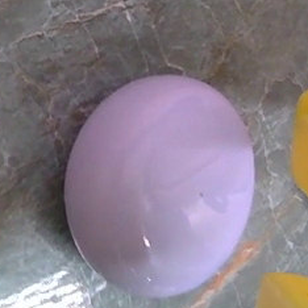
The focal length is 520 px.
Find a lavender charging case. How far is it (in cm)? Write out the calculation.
Position in the image: (160, 183)
Edges: (120, 287), (199, 82)
Size in pixels = √((199 − 120)² + (287 − 82)²) = 220 px
Real size ≈ 4.7 cm
Distance from the camera = focal length × real size / size in pixels = 520 × 4.7 / 220 = 11.1 cm
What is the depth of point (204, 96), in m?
0.11
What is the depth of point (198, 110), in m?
0.11
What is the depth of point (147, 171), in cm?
10.2
